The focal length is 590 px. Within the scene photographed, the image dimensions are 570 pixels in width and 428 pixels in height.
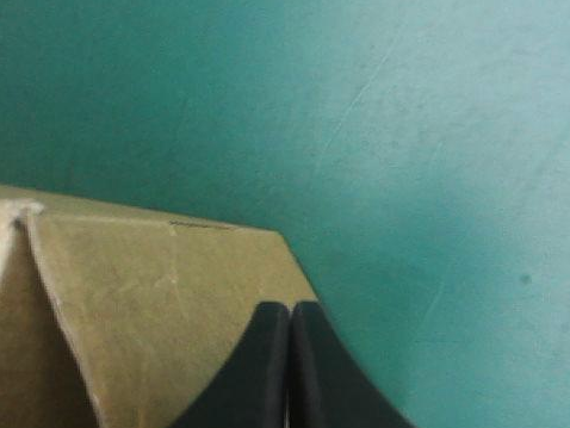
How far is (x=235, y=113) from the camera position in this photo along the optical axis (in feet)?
0.916

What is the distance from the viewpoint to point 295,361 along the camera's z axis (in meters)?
0.100

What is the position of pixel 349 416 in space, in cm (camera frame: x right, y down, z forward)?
(0.9, 2.7, 8.0)

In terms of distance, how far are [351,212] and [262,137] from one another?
5.5 centimetres

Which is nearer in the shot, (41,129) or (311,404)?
(311,404)

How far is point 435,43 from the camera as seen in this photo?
0.256m

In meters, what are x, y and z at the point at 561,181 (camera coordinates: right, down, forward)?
(0.115, -0.014, 0.248)

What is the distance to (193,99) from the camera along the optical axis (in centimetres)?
28.4

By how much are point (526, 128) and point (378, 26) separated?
3.05 inches

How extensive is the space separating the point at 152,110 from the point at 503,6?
0.168m

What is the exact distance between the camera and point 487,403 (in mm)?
261

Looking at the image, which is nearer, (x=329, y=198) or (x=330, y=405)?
(x=330, y=405)

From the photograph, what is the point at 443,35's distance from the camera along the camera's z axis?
0.838 feet

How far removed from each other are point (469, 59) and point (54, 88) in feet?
0.666

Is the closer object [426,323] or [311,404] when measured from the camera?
[311,404]

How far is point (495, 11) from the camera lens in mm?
250

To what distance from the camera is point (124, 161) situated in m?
0.294

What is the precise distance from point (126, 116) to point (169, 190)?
43mm

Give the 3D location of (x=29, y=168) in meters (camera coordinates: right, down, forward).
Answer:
(-0.133, -0.024, 0.306)

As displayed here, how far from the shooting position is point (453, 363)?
0.263m

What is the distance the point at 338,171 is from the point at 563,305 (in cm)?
11.0
